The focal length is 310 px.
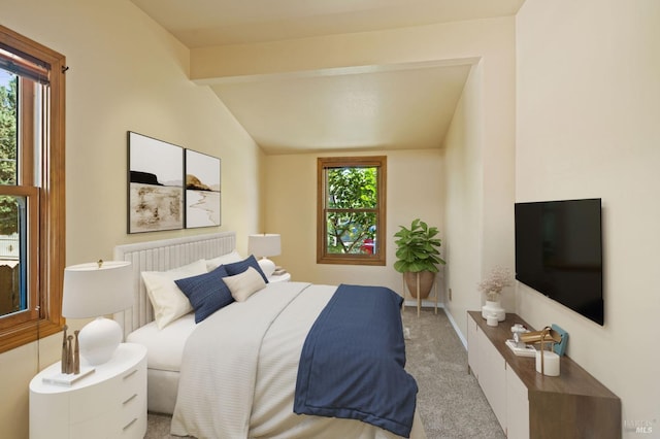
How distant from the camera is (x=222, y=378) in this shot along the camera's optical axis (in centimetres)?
187

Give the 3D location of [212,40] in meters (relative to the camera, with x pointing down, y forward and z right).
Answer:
(-1.76, 3.07, -1.15)

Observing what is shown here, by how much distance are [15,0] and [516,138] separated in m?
3.48

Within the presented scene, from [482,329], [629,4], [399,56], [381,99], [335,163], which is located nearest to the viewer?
[629,4]

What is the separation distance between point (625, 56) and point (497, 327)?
186 cm

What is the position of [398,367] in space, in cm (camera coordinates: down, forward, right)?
(82, 173, 38)

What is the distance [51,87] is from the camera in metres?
1.92

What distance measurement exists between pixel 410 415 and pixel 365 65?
2.76 meters

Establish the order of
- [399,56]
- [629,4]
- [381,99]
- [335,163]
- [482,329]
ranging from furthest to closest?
1. [335,163]
2. [381,99]
3. [399,56]
4. [482,329]
5. [629,4]

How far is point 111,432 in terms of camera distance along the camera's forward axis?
1659 millimetres

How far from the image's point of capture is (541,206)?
2.14 metres

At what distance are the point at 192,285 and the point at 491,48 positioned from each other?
125 inches

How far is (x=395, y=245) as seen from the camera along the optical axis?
4.87 m

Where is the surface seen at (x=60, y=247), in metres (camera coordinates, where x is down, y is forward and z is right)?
(0.18, 1.95, -1.69)

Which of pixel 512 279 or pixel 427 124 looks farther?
pixel 427 124

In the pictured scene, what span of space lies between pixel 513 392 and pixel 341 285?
5.61 ft

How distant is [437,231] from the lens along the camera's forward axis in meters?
4.37

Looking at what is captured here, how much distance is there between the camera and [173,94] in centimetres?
299

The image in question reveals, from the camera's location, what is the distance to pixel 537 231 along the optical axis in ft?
7.25

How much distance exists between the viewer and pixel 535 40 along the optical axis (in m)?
2.31

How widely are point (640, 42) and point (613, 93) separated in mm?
225

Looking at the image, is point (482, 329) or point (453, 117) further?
point (453, 117)
